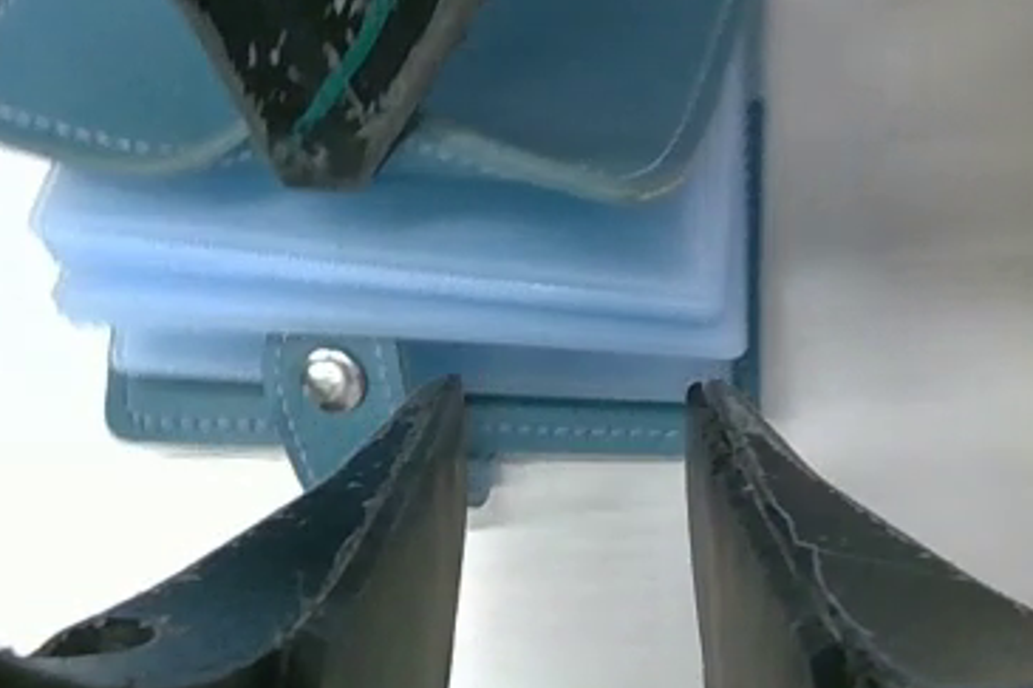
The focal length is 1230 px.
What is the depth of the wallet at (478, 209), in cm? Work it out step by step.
Actual size: about 9.8 cm
Endpoints: (43, 194), (758, 219)
Size in the image = sqrt((758 - 43)^2 + (219 - 194)^2) = 715 px
Distance from the camera = focal length * actual size / size in the image = 1230 * 9.8 / 715 = 16.9 cm
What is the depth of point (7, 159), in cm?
20.5
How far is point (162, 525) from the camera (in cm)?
20.0
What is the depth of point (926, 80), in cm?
20.0
